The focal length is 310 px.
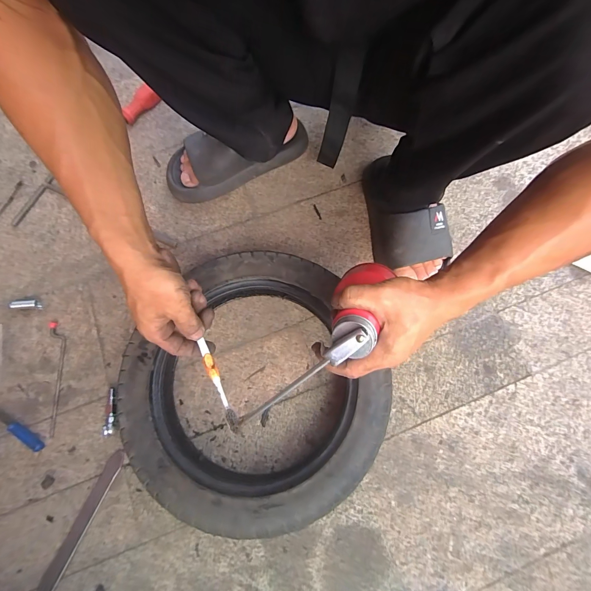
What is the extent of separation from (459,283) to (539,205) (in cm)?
8.6

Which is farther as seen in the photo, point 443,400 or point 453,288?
point 443,400

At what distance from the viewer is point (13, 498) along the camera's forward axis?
41.9cm

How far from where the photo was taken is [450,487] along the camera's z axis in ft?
1.373

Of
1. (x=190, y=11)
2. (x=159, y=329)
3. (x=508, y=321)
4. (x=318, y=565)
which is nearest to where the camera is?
(x=190, y=11)

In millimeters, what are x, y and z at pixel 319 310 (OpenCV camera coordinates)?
(35, 22, 434)

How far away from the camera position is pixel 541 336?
18.44 inches

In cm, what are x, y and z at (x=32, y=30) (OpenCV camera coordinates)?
(-20.0, -20.1, 23.3)

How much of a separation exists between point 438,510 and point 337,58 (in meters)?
0.567

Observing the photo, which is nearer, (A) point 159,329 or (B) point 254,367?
(A) point 159,329

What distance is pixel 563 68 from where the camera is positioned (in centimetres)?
15.5

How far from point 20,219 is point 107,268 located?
190 mm

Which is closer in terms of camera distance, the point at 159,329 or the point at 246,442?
the point at 159,329

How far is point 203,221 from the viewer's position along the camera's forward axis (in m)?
0.539

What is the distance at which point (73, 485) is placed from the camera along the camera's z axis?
424 millimetres

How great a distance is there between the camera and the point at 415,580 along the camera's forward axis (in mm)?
391

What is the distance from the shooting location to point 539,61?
161 mm

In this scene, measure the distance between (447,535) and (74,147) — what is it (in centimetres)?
60.6

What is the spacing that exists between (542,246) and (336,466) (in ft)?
1.027

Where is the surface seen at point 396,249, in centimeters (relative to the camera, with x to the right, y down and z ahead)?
(15.0, -6.8, 45.8)

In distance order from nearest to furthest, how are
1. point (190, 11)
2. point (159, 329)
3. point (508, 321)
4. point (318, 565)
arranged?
point (190, 11) → point (159, 329) → point (318, 565) → point (508, 321)

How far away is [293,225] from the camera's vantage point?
52.9 cm

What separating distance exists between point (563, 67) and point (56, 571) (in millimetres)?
684
